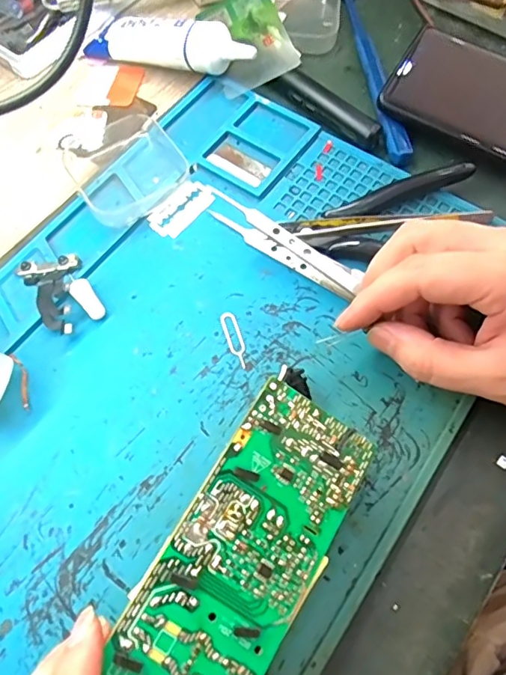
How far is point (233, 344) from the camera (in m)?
0.27
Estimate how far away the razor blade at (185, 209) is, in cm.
30.8
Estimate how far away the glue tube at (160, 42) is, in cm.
34.5
